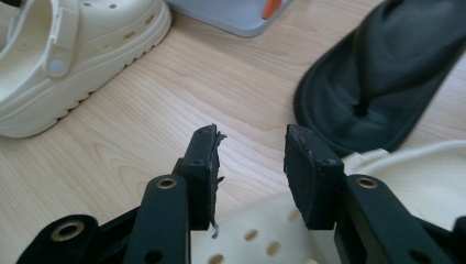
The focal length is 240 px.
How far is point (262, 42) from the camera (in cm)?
31.4
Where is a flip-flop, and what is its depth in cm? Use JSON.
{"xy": [369, 85], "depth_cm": 19.9}
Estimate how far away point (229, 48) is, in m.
0.314
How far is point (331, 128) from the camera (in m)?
0.216
